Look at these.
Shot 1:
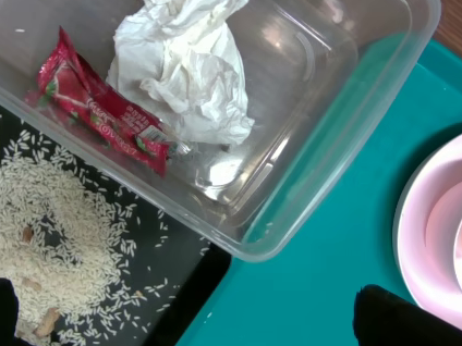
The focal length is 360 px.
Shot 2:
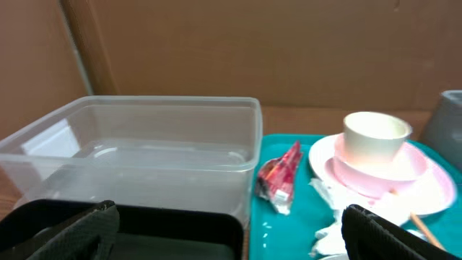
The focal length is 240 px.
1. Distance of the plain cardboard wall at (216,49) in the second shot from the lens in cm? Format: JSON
{"answer_cm": 56.8}
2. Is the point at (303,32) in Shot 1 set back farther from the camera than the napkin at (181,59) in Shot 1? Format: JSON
{"answer": true}
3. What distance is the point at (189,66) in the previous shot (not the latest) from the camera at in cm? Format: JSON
{"answer_cm": 24.8}
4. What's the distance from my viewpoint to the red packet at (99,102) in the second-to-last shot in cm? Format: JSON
{"answer_cm": 24.3}
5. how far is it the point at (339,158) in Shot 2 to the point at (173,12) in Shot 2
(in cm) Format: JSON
{"answer_cm": 47.6}
